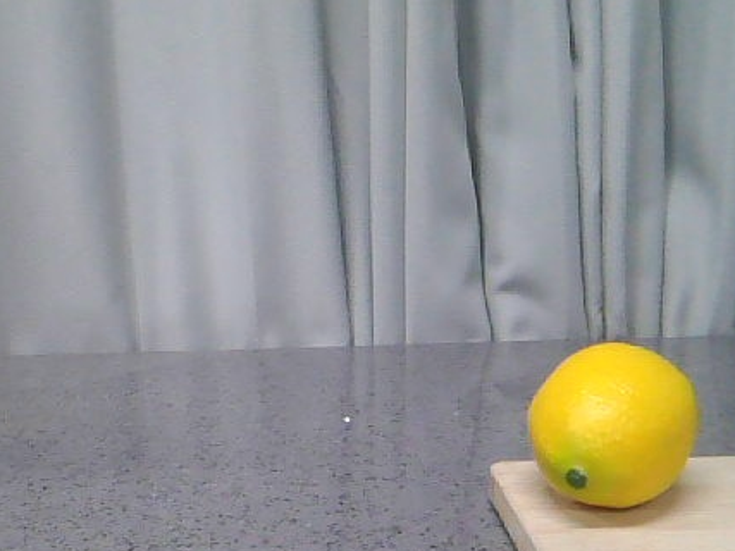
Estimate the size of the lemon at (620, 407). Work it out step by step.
Actual span ≈ 7.5 cm
Edge pixels: (575, 498), (649, 350)
Span in the image = sqrt((649 - 575)^2 + (498 - 350)^2) = 165 px
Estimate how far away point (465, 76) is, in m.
0.714
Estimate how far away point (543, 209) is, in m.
0.710
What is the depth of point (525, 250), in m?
0.724
